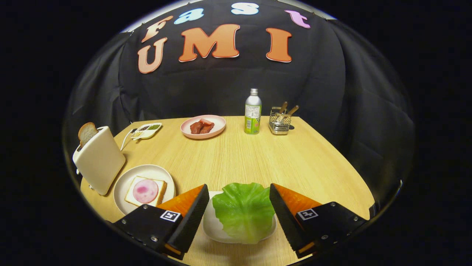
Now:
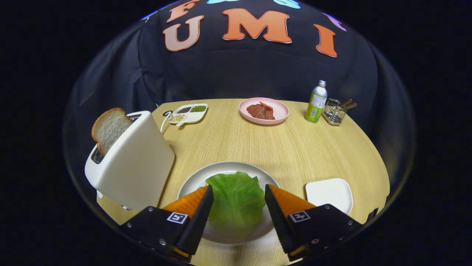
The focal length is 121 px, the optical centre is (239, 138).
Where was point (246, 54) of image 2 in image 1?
[197, 74]
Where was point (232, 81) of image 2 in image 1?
[188, 101]
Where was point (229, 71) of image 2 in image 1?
[185, 92]
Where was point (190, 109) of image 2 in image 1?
[148, 127]
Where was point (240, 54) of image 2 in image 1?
[193, 75]
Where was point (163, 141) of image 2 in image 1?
[117, 150]
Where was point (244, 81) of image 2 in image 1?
[197, 100]
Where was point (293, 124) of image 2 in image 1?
[227, 137]
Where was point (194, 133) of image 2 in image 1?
[144, 146]
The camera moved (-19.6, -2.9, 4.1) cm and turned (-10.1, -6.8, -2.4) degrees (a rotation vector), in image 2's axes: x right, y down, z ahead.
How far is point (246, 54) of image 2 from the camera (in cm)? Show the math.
Same point in image 1: (197, 74)
Lens distortion: too large to triangulate
Depth by eye ≈ 49.6 cm
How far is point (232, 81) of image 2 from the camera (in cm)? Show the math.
Same point in image 1: (188, 101)
Lens distortion: too large to triangulate
Depth by eye ≈ 63.4 cm
